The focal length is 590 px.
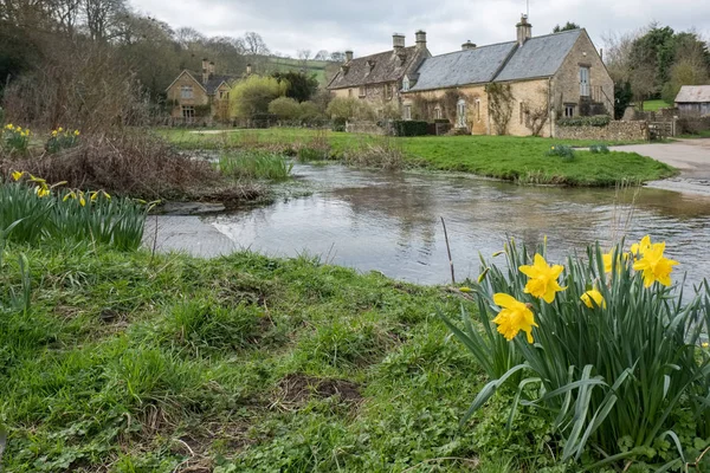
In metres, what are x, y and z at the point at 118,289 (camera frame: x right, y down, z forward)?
(-1.67, 0.37, 4.17)

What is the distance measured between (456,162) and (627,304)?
64.2 feet

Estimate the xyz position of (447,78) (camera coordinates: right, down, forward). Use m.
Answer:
(7.00, -11.90, 44.38)

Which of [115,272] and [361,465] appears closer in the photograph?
[361,465]

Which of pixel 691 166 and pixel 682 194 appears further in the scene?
pixel 691 166

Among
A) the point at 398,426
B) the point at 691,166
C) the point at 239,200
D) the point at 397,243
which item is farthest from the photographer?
the point at 691,166

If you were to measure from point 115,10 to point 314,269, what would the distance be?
1693 inches

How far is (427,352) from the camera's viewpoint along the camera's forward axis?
3416mm

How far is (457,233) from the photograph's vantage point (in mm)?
9547

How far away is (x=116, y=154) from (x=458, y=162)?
1344 centimetres

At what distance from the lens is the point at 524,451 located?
2.40 meters

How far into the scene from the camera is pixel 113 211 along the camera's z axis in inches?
217

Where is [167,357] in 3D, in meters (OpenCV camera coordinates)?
(-1.00, 0.65, 3.14)

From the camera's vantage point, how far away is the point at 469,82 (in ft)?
137

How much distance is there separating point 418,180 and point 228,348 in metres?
14.9

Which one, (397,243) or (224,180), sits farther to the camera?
(224,180)

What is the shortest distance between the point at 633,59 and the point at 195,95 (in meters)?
44.9

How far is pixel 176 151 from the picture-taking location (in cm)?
1327

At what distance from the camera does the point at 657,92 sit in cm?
5738

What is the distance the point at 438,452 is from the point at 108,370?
1663mm

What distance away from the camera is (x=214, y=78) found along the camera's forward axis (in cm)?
6456

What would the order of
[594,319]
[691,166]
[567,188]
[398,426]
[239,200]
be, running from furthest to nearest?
[691,166]
[567,188]
[239,200]
[398,426]
[594,319]

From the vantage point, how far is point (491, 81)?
39875mm
